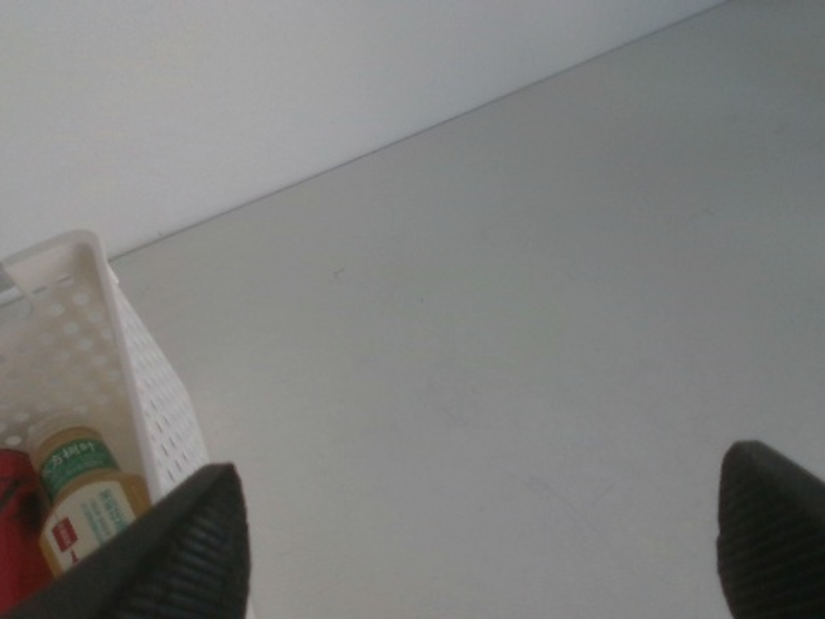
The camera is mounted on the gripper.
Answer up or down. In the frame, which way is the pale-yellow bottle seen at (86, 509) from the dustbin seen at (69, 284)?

down

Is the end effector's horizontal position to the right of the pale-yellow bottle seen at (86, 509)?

yes

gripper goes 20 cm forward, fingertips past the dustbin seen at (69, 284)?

no

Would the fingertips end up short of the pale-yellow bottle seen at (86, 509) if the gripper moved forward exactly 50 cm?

no

